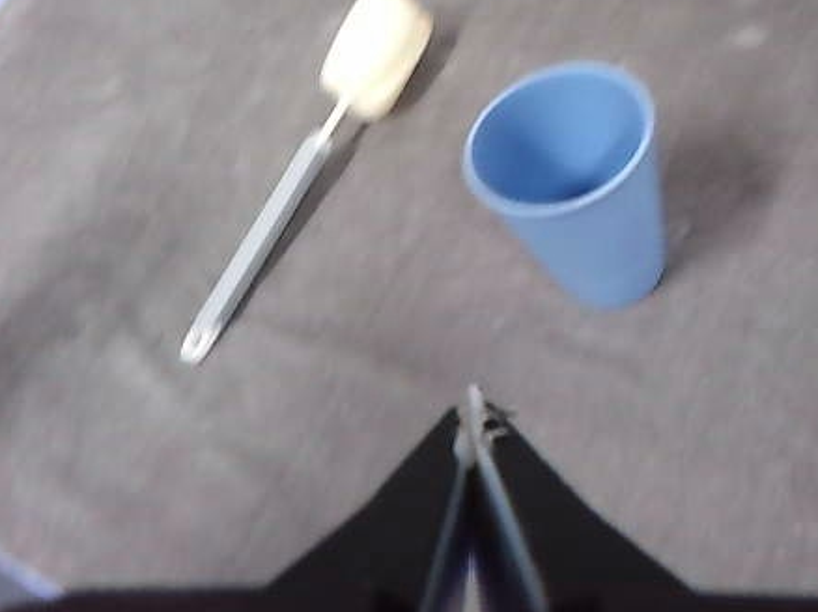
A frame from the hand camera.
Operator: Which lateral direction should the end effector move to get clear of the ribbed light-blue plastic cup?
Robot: left
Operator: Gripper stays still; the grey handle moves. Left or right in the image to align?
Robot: right
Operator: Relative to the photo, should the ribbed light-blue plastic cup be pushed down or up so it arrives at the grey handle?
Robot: down
